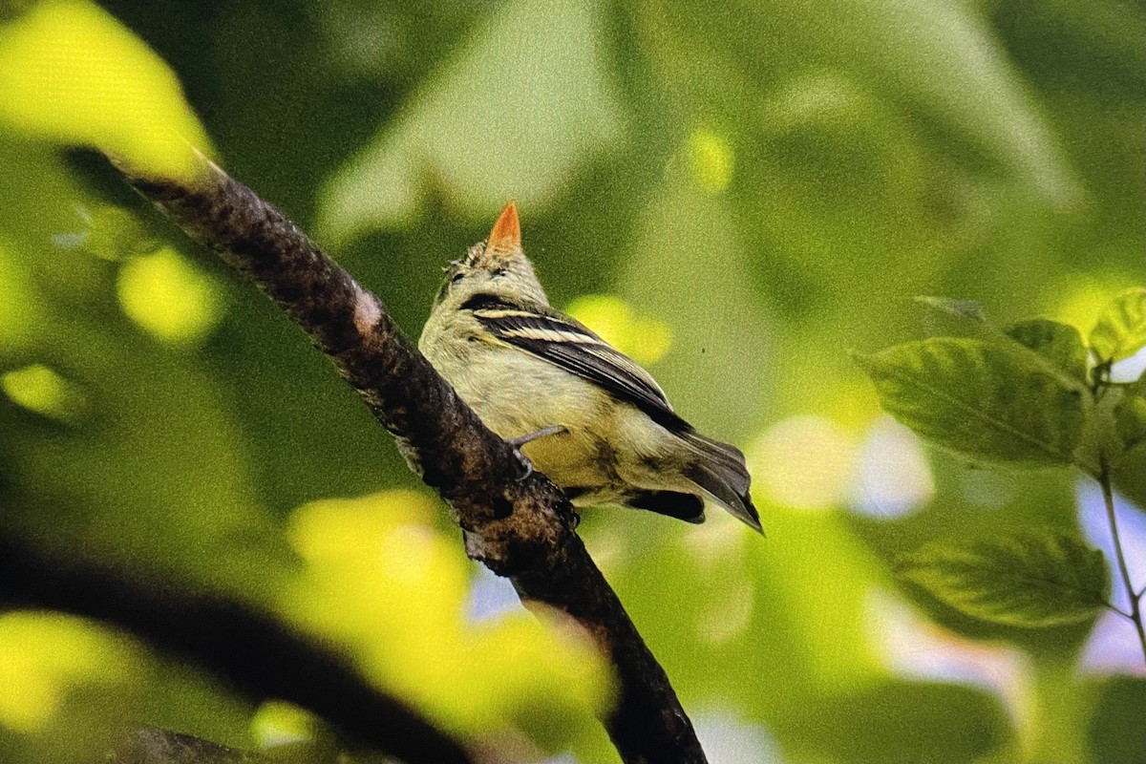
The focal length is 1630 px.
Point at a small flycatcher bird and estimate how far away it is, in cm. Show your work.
Location: (569, 394)
Edge pixels: (442, 285), (758, 528)
Size in pixels = √((758 - 442)² + (528 - 285)²) = 399 px
Actual size ≈ 11.3 cm
Distance = focal length · actual size / size in pixels = 1630 · 11.3 / 399 = 46.2 cm
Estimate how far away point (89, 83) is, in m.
0.42
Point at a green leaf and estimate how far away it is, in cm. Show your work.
Location: (979, 400)
Edge pixels: (855, 356), (1079, 432)
Size in pixels = √((1079 - 855)² + (432 - 356)²) = 237 px
Actual size ≈ 6.5 cm
Distance = focal length · actual size / size in pixels = 1630 · 6.5 / 237 = 44.7 cm
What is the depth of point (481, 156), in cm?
45.7
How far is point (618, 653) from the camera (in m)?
0.45
